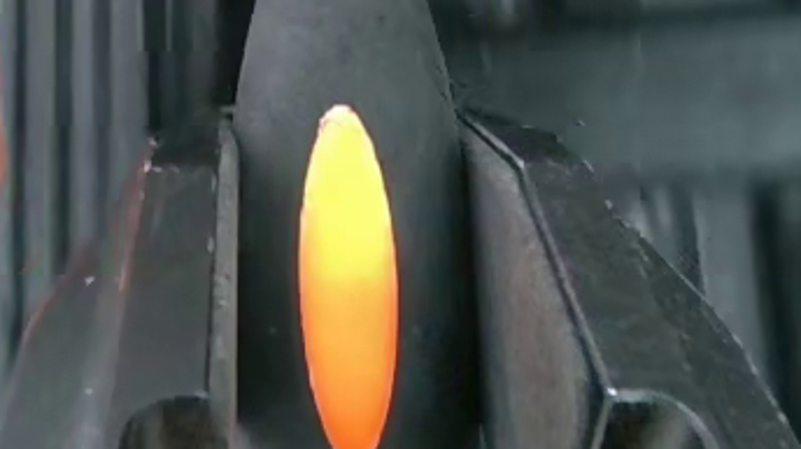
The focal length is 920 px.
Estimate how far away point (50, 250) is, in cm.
10.6
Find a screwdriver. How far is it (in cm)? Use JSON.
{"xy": [350, 226], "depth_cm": 7.8}
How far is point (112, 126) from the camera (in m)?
0.106
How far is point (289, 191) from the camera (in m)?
0.079
